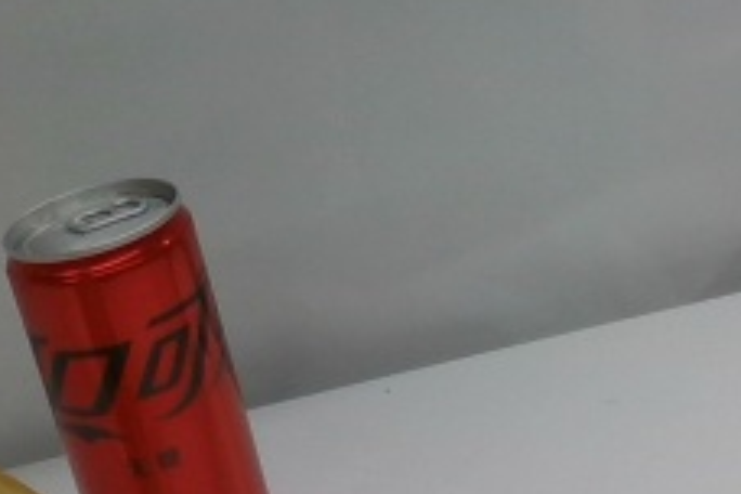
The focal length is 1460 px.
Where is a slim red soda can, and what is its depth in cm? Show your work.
Location: (154, 420)
Edges: (67, 452), (243, 395)
Size in pixels = sqrt((243 - 67)^2 + (452 - 395)^2) = 185 px
Actual size ≈ 5.6 cm
Depth = focal length * actual size / size in pixels = 1460 * 5.6 / 185 = 44.2 cm
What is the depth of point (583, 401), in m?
0.574
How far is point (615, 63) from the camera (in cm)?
63.0
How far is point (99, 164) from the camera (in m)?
0.608
